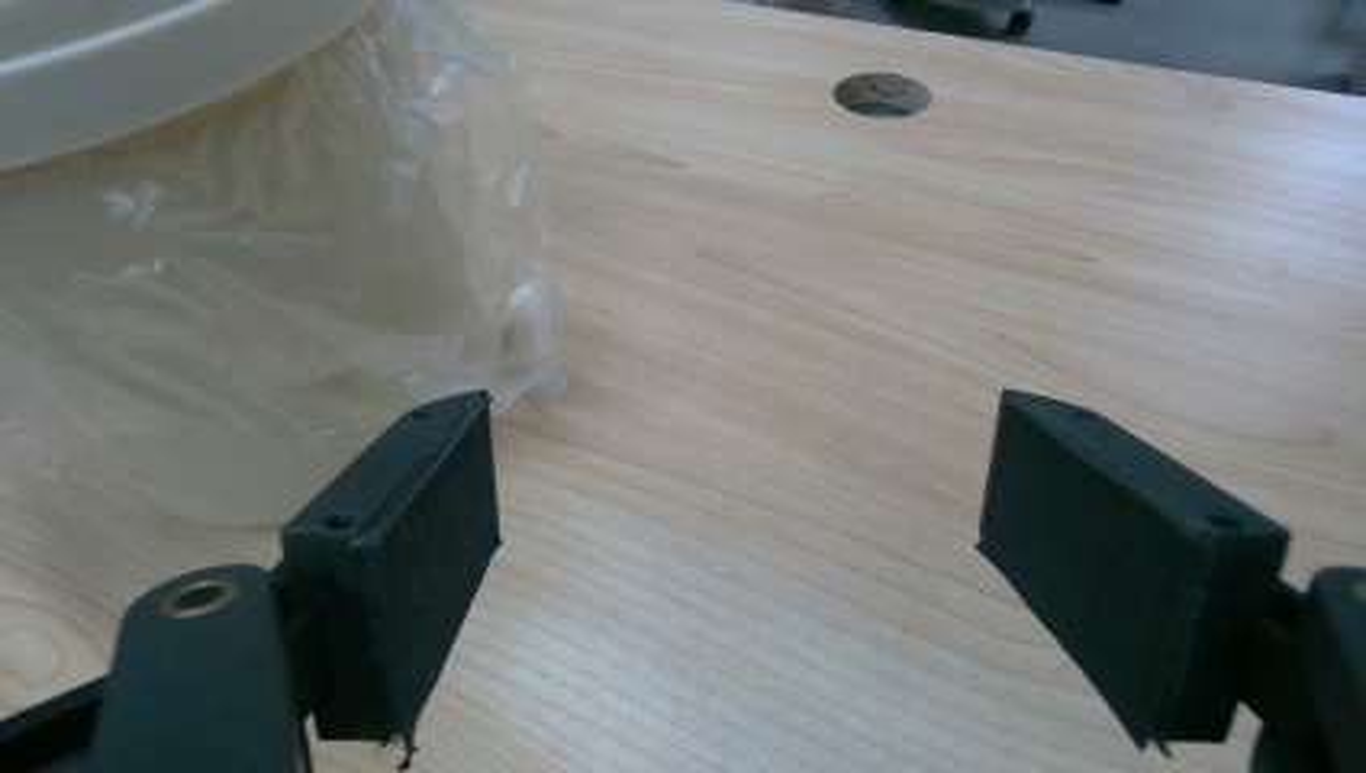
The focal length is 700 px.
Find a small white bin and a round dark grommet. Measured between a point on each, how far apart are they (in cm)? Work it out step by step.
Small white bin: at (194, 339), depth ≈ 15.2 cm
Round dark grommet: at (881, 95), depth ≈ 35.9 cm
Gap across the image ≈ 25.2 cm
Depth gap = 35.9 - 15.2 = 20.7 cm
Distance = √(gap across the image² + depth gap²) = √(25.2² + 20.7²) = 32.6 cm
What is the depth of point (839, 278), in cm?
26.7
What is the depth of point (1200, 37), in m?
1.594
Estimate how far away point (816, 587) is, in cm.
18.8
